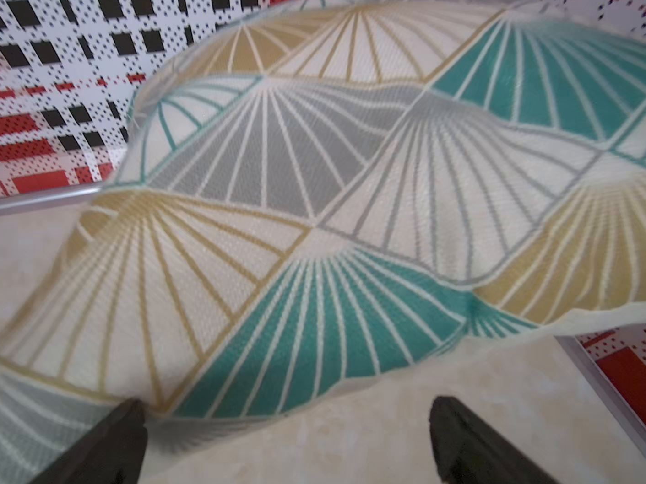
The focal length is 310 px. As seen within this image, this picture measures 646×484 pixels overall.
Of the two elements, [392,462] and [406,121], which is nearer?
[406,121]

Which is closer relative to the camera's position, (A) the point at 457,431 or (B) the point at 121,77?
(A) the point at 457,431

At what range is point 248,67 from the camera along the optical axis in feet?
0.337

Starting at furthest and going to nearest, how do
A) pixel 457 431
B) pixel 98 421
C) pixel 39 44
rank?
pixel 39 44 > pixel 457 431 > pixel 98 421

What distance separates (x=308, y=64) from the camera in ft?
0.338

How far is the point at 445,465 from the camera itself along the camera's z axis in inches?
3.93

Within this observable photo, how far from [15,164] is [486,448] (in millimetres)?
521

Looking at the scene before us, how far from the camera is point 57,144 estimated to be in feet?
1.133

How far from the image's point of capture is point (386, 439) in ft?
0.781

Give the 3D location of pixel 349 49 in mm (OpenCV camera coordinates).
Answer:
(8, -59, 105)

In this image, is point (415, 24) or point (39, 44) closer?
point (415, 24)

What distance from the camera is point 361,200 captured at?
0.095 metres

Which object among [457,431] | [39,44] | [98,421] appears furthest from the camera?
[39,44]

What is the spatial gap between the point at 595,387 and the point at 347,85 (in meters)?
0.328

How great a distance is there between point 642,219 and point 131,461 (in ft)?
0.507

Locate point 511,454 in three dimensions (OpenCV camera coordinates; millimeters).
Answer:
(44, 48, 79)

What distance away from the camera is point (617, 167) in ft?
0.321

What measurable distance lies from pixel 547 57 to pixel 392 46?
44 mm

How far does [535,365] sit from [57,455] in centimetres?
33.8

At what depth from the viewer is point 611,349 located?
11.89 inches

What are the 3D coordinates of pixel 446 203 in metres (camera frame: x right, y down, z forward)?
(0.035, -0.010, 0.098)

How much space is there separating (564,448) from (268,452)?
22.2cm

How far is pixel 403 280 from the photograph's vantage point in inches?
3.78
